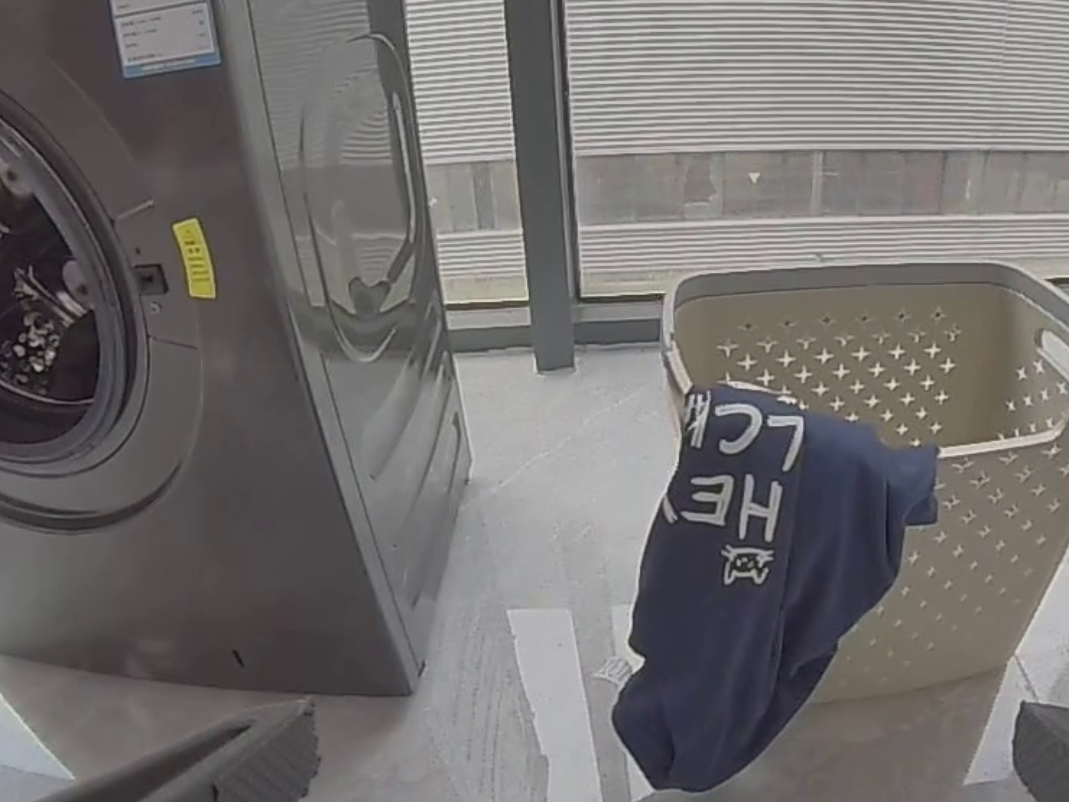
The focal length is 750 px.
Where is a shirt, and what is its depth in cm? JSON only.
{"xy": [760, 571], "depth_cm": 47.5}
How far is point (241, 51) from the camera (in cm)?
39.6
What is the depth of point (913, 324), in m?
0.76
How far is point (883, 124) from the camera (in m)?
1.26
